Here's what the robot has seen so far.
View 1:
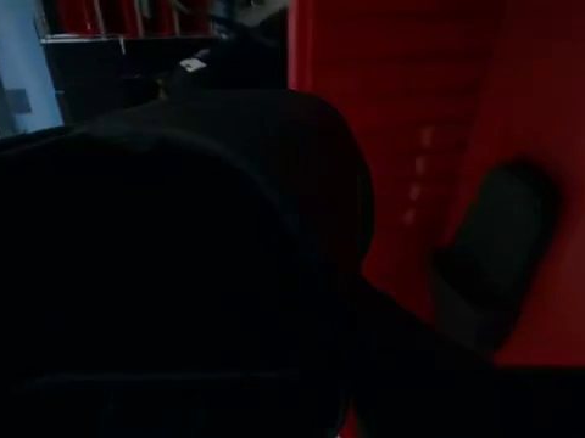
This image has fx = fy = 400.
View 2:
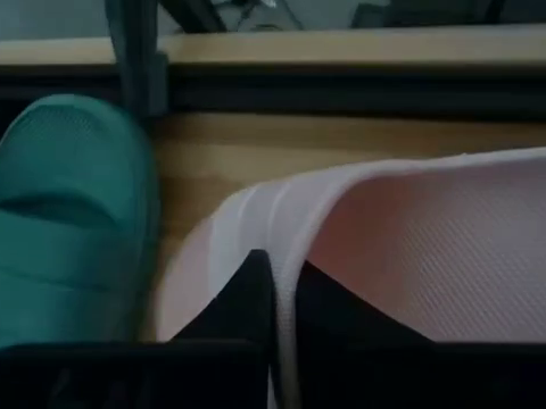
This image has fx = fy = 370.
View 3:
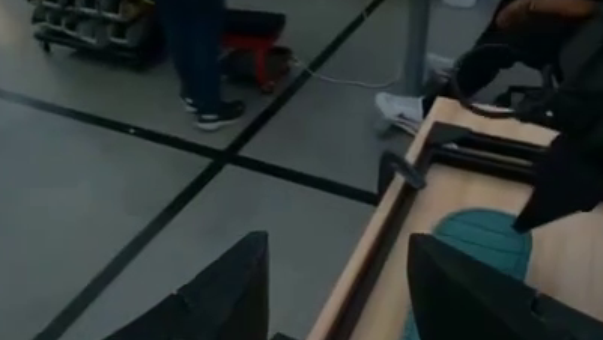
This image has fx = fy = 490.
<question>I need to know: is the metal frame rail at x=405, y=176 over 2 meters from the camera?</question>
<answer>nope</answer>
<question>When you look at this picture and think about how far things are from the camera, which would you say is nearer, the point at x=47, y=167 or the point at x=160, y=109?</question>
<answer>the point at x=47, y=167</answer>
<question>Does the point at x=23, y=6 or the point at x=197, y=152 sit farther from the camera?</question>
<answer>the point at x=23, y=6</answer>
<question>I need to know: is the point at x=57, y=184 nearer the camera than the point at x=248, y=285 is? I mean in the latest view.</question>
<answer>nope</answer>
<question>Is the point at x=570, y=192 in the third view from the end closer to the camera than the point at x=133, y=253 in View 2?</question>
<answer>nope</answer>
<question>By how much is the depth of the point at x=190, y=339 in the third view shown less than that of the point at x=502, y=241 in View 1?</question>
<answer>0.288 meters</answer>
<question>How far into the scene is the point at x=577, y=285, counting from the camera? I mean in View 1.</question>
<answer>0.316 meters</answer>
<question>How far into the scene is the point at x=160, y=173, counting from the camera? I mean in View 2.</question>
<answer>0.192 meters</answer>
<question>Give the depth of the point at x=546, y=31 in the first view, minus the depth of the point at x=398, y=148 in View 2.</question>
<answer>0.130 meters</answer>
